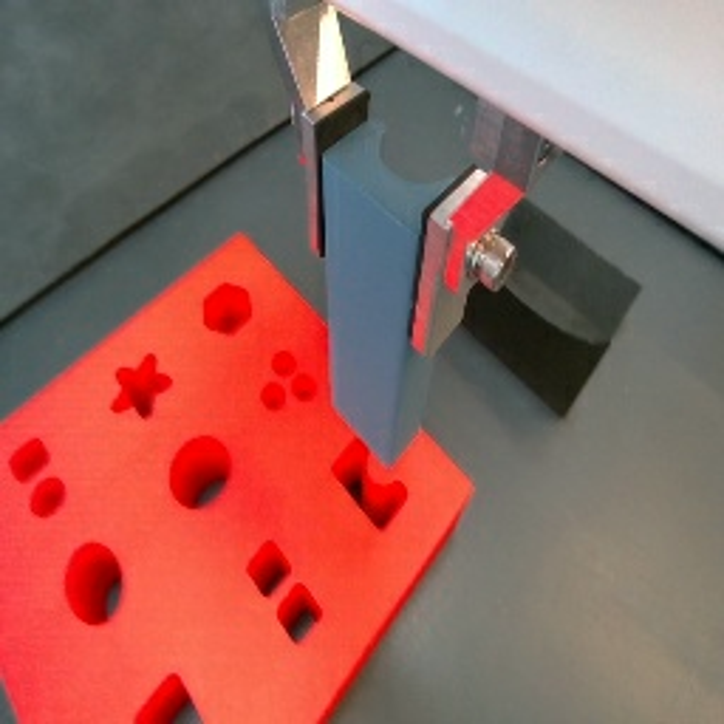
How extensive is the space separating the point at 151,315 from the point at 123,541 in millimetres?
122

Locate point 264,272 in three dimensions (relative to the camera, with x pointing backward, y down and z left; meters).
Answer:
(-0.330, -0.052, 0.066)

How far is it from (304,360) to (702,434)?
30.8 centimetres

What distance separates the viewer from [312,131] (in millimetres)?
123

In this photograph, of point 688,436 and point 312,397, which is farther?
point 688,436

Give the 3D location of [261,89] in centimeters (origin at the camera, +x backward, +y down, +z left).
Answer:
(-46.6, -21.9, 9.7)

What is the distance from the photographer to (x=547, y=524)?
304mm

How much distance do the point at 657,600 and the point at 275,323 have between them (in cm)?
28.7

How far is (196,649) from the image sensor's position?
0.221m

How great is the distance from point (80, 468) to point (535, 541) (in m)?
0.292

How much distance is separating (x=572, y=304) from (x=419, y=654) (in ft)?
0.825

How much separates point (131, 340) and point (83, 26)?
0.767ft

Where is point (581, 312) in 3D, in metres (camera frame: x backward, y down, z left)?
(-0.375, -0.034, -0.194)

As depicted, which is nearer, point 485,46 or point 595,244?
point 485,46

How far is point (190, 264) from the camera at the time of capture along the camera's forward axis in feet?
1.306

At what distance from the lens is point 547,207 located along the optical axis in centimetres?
44.7

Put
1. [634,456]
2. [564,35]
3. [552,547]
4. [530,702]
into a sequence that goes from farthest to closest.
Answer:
[634,456] > [552,547] > [530,702] > [564,35]

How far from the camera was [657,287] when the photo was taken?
40.3 cm

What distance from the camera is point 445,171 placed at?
465 mm

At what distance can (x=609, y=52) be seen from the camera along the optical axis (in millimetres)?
64

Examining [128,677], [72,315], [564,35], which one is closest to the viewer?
[564,35]

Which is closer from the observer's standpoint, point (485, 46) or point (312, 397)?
point (485, 46)

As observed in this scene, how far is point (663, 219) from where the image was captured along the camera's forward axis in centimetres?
44.3
